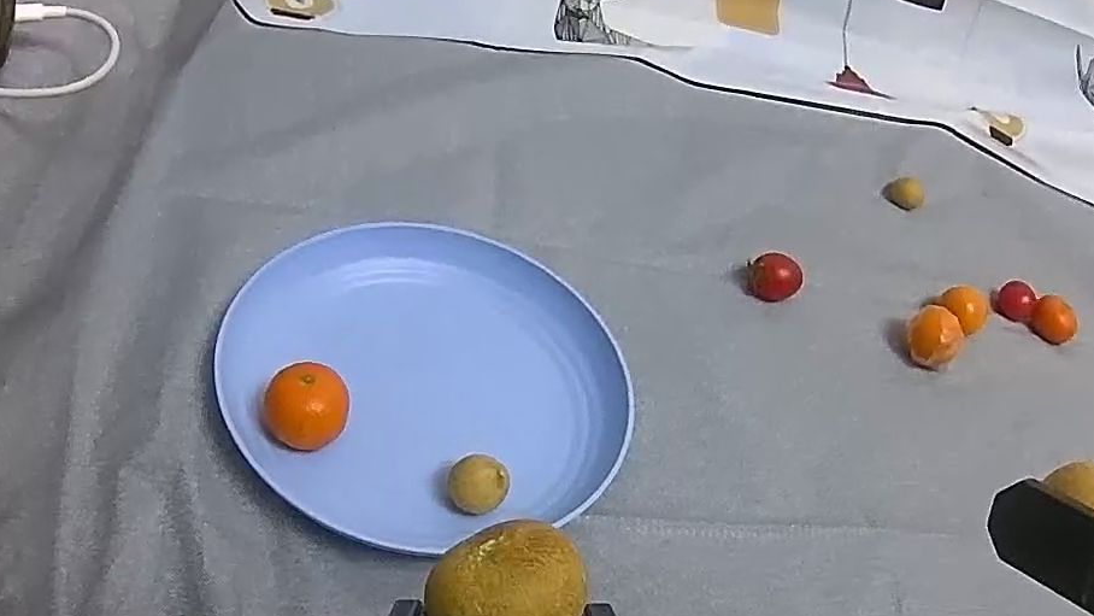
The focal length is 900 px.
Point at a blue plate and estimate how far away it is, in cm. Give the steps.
Location: (457, 344)
Edges: (228, 430), (613, 338)
Size in the image = sqrt((613 - 228)**2 + (430 - 338)**2) = 396 px
Actual size ~ 19.4 cm
Distance from the camera = focal length * actual size / size in the image = 900 * 19.4 / 396 = 44.1 cm
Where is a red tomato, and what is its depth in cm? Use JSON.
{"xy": [771, 277], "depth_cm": 52.7}
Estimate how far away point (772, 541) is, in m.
0.426
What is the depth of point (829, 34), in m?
0.744
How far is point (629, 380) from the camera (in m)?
0.431
